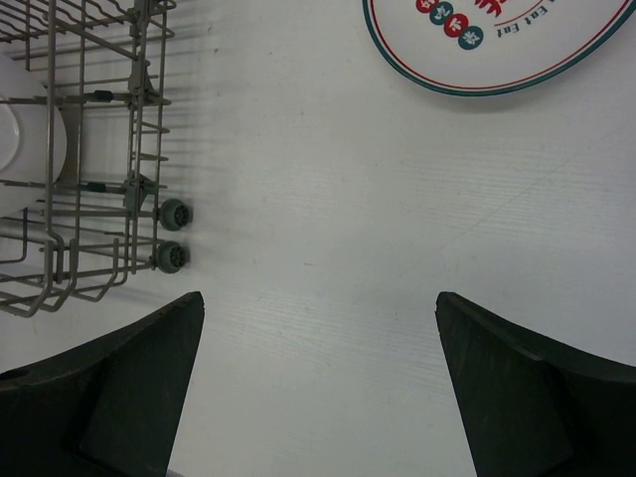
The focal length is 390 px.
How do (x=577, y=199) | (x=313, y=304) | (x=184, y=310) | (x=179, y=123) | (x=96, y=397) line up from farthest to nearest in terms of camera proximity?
1. (x=179, y=123)
2. (x=313, y=304)
3. (x=577, y=199)
4. (x=184, y=310)
5. (x=96, y=397)

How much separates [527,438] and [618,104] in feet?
0.961

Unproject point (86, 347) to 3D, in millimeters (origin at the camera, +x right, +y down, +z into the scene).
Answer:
(-57, 26, 93)

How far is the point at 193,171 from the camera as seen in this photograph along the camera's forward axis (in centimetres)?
43.6

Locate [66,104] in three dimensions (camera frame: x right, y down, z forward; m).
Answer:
(-0.343, -0.182, 0.516)

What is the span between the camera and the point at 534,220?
0.988 feet

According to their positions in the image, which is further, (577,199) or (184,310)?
(577,199)

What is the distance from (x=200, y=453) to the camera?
440 millimetres

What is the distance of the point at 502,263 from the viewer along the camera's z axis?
311 mm

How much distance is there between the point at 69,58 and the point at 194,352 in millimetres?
536

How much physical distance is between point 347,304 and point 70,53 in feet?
1.578

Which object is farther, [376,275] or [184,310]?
[376,275]

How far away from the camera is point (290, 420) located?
0.392 meters

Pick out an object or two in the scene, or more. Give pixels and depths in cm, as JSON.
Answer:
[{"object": "flat plate", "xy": [517, 40], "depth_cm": 29.6}]

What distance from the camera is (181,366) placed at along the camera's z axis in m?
0.125

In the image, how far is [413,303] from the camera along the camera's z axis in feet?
1.115

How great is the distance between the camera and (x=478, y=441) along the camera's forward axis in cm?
11.1

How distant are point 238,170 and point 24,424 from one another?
0.369 meters
